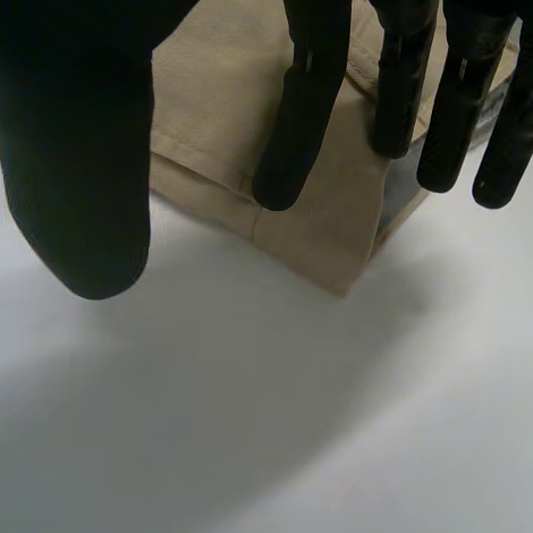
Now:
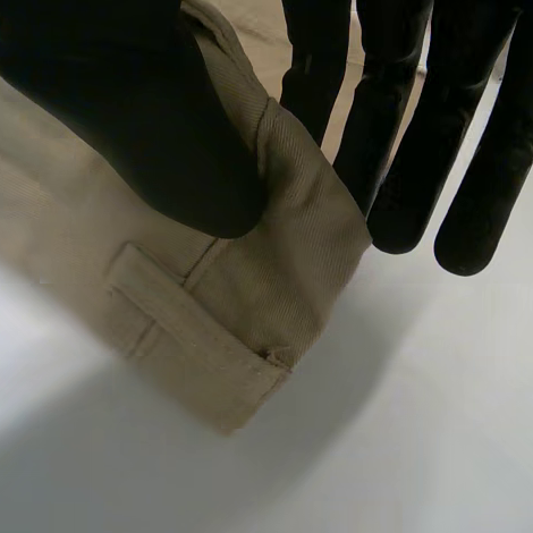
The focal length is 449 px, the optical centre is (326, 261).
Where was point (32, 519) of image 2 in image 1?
out of view
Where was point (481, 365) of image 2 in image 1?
[387, 355]
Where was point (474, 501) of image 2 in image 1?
[291, 514]
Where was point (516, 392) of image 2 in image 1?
[426, 401]
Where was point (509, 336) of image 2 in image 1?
[445, 337]
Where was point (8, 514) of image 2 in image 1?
out of view
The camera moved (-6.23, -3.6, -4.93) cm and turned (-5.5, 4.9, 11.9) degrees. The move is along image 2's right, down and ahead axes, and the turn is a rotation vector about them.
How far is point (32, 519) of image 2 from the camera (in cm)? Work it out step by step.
Same point in image 1: out of view, so can't triangulate
Depth ≈ 11.1 cm
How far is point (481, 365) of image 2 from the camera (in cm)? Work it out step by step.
Same point in image 1: (387, 355)
Lens distortion: small
With the camera's turn undone = (387, 355) rotated by (5.5, -4.9, -11.9) degrees = (361, 300)
Disparity in x = 361 − 481 = -120 px
Pixels from centre = 361 − 326 = 35 px
Depth = (focal length × move right − pixels from centre × move ahead) ÷ disparity = (449 × (-6.23) − 35 × (-4.93)) ÷ (-120) = (-2797.27 − (-172.55)) ÷ (-120) = -2624.72 ÷ (-120) = 21.9 cm
